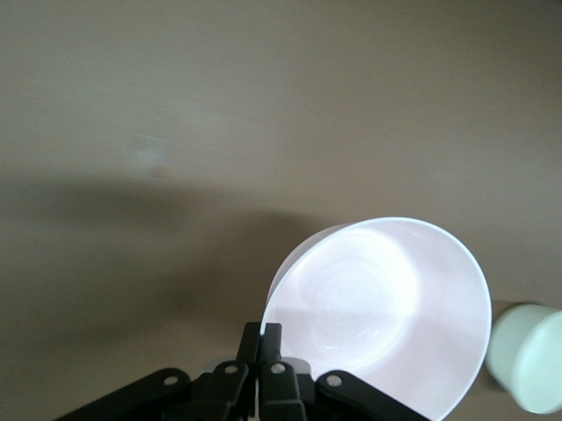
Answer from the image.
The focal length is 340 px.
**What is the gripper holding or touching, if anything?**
the rim of a pale pinkish-white cup or bowl

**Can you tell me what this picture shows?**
A black robotic gripper is at the rim of a pale pinkish-white cup or bowl on a plain beige surface, with a smaller pale greenish-white cup-like object at the right edge.

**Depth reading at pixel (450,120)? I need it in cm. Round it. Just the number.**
33

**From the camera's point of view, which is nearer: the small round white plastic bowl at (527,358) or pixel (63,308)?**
pixel (63,308)

